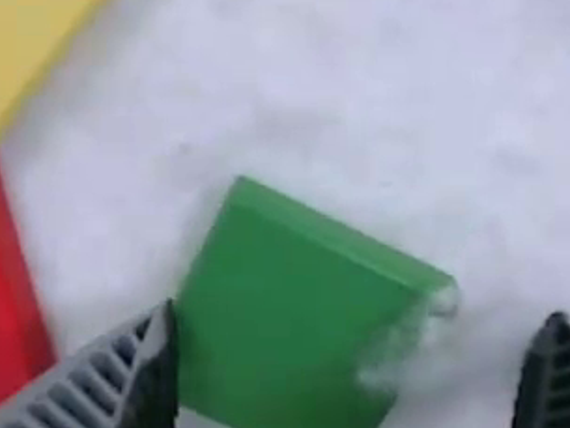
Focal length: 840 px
(1) The point at (71, 348) is how far from the camera? Use cm. Just the number.
Solution: 13.7
(2) Looking at this photo, what's the depth of the point at (451, 415)? Use cm. Just the number.
Solution: 14.1
(3) At what distance from the camera does the point at (271, 187) appear? Use cm. Just the number.
Solution: 12.6
(4) Range to the point at (94, 62)? Use cm. Just the number.
Solution: 11.9
(5) how far away is the point at (541, 399) from the camera in this shot
Use cm. Just the number.
Solution: 10.6
(6) What depth would a depth sensor at the camera report for the point at (322, 51)? Use cm. Just the number.
Solution: 11.8
(7) From this vantage point, how far off is the point at (283, 286)? Use cm. Just the number.
Solution: 12.2
